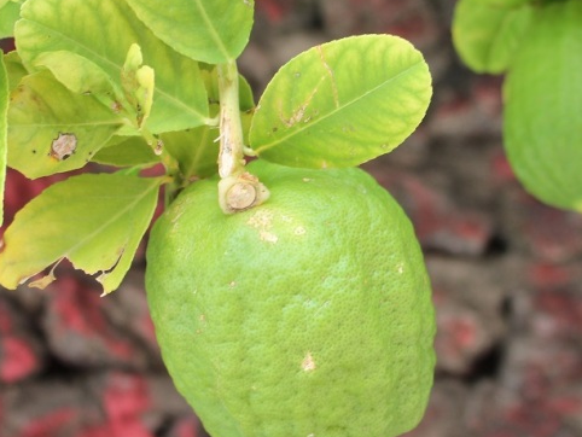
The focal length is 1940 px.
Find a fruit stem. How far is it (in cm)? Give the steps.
Location: (233, 147)
Opposite edges: (223, 63), (242, 211)
Size in the image = √((242 - 223)² + (211 - 63)²) = 149 px
Real size ≈ 4.1 cm
Distance = focal length × real size / size in the image = 1940 × 4.1 / 149 = 53.4 cm
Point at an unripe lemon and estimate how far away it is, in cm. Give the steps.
Location: (296, 314)
Opposite edges: (184, 192), (402, 430)
Size in the image = √((402 - 184)² + (430 - 192)²) = 323 px
Real size ≈ 9.0 cm
Distance = focal length × real size / size in the image = 1940 × 9.0 / 323 = 54.1 cm
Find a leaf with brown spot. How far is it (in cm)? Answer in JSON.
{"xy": [79, 229], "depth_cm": 56.7}
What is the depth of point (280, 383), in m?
0.538
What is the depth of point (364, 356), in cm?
54.6
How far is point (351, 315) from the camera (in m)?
0.537
